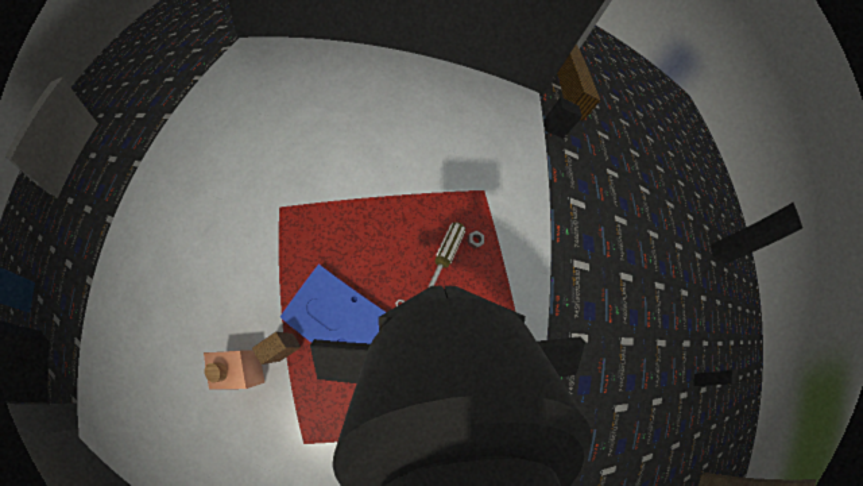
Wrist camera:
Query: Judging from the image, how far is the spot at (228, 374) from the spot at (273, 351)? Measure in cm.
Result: approximately 8.2 centimeters
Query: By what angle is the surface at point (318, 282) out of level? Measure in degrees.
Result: approximately 0°
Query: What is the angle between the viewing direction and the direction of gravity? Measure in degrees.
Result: approximately 23°
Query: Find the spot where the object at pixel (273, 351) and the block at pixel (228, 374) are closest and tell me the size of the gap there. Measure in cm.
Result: approximately 2.3 centimeters
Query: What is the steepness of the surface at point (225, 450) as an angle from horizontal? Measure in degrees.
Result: approximately 0°
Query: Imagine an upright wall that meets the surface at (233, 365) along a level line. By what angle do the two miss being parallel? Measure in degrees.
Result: approximately 88°
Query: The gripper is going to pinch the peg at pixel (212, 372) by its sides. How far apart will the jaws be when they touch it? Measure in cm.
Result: approximately 2.5 centimeters
